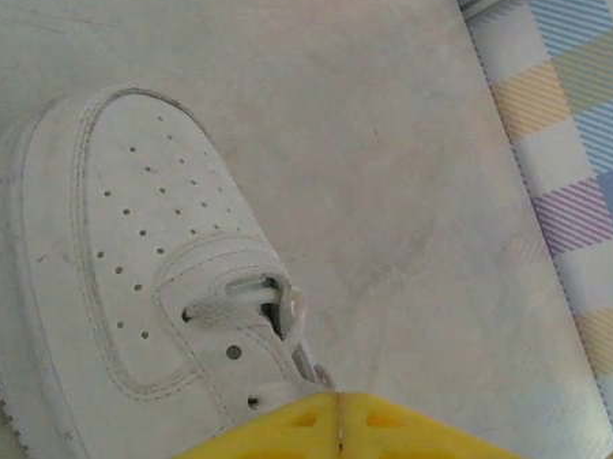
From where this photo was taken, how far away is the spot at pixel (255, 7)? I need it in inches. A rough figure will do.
Approximately 13 inches

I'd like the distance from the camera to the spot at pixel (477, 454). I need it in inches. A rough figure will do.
Approximately 3 inches

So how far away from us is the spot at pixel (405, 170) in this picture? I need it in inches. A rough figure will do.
Approximately 16 inches

